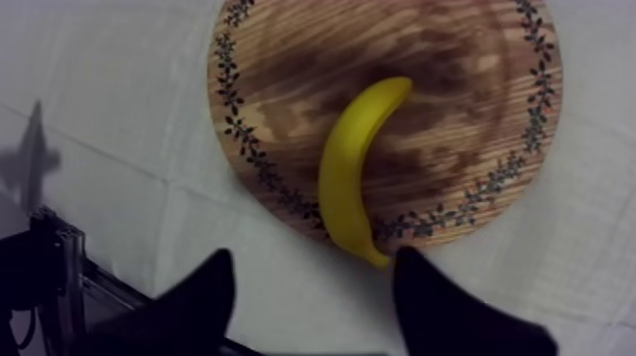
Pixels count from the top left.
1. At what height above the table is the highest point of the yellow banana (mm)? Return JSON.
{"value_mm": 41}
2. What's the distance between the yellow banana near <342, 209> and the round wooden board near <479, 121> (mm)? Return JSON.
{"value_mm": 130}
